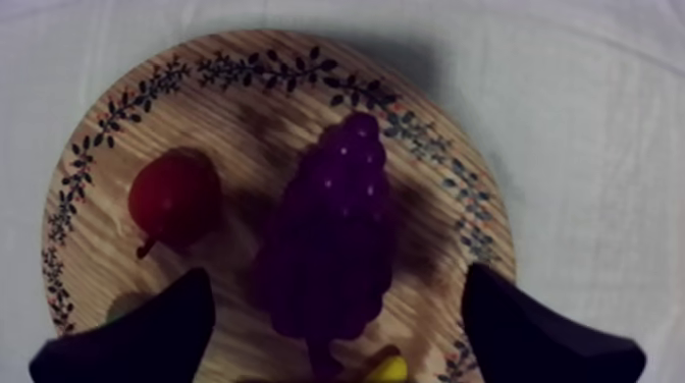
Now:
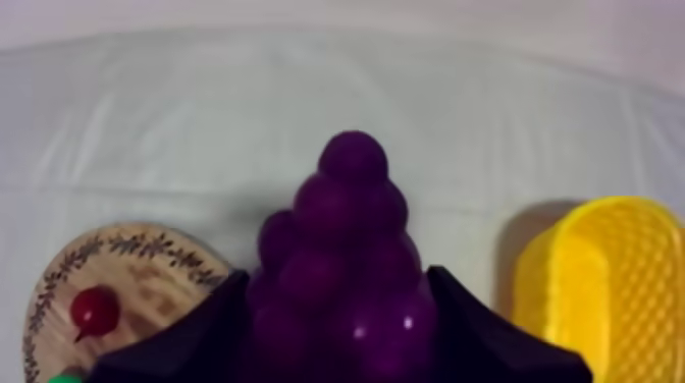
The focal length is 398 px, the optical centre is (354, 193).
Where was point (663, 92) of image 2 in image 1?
out of view
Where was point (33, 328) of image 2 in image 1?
[56, 235]
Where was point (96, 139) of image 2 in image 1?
out of view
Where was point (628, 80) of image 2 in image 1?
out of view
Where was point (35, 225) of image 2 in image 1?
[53, 62]
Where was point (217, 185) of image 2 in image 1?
out of view
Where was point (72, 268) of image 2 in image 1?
[124, 122]
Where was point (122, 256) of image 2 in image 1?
[228, 91]
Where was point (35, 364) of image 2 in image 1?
[65, 293]
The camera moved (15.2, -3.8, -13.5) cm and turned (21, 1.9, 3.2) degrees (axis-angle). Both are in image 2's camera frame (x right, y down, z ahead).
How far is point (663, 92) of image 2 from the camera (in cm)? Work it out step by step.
Same point in image 1: out of view, so can't triangulate
Depth by eye ≈ 44.5 cm
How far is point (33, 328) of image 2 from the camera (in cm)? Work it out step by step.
Same point in image 1: (56, 235)
Lens distortion: too large to triangulate
Depth by eye ≈ 31.1 cm
